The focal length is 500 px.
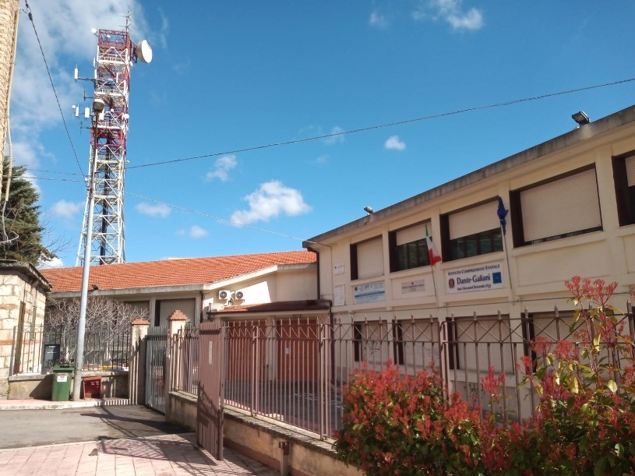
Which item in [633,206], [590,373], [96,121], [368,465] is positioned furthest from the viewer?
[96,121]

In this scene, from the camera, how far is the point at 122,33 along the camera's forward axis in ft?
153

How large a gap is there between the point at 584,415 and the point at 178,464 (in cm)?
599

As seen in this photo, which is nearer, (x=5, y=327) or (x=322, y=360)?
(x=322, y=360)

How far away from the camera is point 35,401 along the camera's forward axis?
1341 cm

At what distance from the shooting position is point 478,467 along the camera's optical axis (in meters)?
3.54

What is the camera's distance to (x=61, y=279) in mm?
25234

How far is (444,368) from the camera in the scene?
187 inches

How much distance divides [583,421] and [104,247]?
1904 inches

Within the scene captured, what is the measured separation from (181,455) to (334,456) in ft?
11.2

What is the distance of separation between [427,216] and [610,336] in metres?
10.9

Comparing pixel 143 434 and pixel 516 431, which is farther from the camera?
pixel 143 434

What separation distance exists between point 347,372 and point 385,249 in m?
9.96

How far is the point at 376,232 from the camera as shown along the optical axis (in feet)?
52.4

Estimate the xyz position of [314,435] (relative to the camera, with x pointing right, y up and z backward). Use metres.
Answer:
(-0.04, -2.51, -6.37)

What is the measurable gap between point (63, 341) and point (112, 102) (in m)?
33.3

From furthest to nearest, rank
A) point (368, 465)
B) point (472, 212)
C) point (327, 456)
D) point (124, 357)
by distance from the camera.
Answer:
point (124, 357) → point (472, 212) → point (327, 456) → point (368, 465)

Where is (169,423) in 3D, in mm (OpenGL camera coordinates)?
(-3205, -4015, -10844)

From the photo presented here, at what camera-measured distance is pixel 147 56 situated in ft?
110

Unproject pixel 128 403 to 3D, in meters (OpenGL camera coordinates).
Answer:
(-5.28, -4.61, -13.98)

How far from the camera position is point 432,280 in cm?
1341

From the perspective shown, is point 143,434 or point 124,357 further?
point 124,357

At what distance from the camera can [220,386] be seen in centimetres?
769
